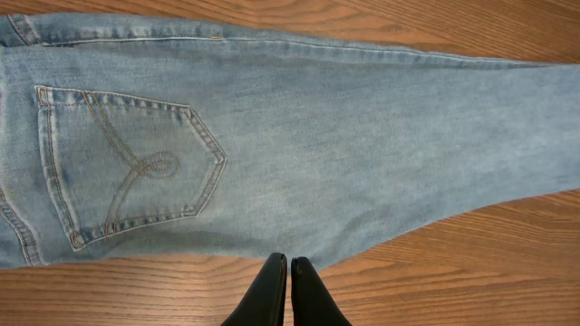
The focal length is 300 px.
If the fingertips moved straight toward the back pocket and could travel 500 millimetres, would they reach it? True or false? True
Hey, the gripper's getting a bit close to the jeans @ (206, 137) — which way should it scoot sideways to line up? Left
